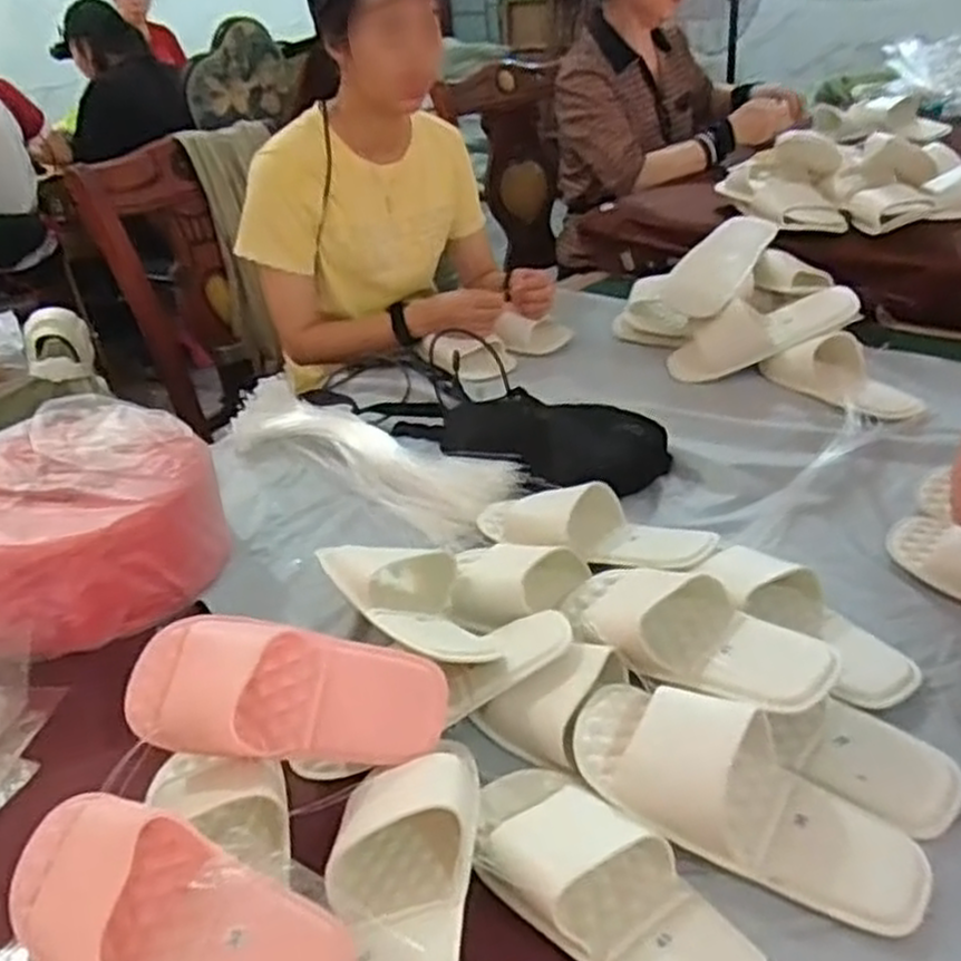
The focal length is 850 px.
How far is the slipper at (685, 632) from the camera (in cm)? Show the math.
Opposite edges: (567, 599), (839, 672)
Actual size across the view ≈ 22.2 cm
Size in pixels = sqrt((839 - 567)^2 + (672 - 599)^2) = 282 px
Depth = focal length * actual size / size in pixels = 850 * 22.2 / 282 = 66.9 cm
